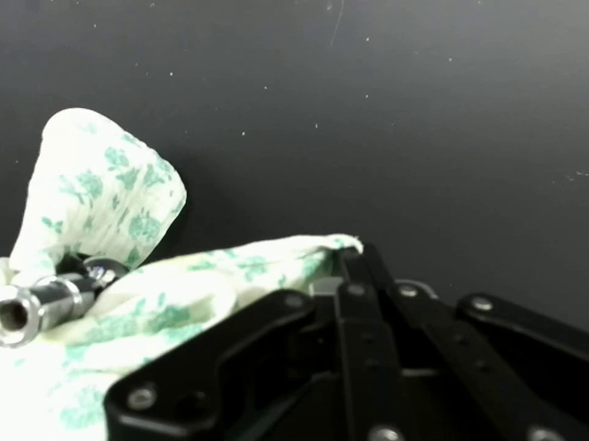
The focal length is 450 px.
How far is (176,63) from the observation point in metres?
0.273

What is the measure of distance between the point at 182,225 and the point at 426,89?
0.176m

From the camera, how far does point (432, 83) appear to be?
0.273m

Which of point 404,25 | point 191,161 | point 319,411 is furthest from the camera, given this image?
point 191,161

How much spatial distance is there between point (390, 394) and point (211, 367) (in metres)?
0.037

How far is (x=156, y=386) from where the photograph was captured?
87mm

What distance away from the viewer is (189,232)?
0.987 feet

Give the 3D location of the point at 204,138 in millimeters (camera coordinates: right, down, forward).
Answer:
(-57, -53, 284)

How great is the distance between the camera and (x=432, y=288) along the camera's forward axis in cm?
30.8

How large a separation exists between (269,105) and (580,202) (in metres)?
0.204

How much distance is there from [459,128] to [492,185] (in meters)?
0.043

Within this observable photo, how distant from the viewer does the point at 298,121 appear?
11.05 inches

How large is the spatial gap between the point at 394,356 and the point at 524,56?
24.2cm

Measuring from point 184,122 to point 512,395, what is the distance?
0.247 meters

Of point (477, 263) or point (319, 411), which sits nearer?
point (319, 411)

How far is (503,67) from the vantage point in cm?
27.0

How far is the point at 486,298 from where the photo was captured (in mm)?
124

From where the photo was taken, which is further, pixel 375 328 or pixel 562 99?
pixel 562 99

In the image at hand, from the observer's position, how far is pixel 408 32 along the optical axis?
26.6 cm

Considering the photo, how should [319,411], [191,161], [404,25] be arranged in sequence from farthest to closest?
1. [191,161]
2. [404,25]
3. [319,411]

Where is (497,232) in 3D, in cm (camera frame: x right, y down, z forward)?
(13.1, 0.8, 29.7)

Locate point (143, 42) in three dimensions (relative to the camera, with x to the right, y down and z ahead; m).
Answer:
(-0.092, -0.108, 0.270)
